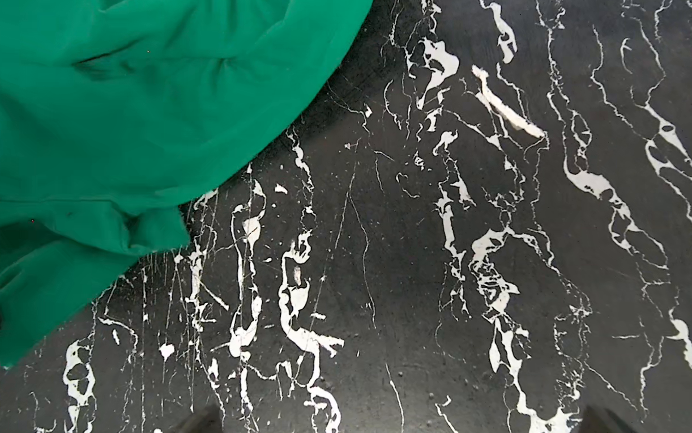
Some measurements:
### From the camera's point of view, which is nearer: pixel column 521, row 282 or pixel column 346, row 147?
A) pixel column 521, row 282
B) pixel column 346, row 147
A

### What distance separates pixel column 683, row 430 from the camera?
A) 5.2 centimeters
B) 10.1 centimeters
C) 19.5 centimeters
C

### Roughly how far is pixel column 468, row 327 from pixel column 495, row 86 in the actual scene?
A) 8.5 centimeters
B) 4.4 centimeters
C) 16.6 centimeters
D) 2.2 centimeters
C

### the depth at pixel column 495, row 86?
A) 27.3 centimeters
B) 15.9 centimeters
A

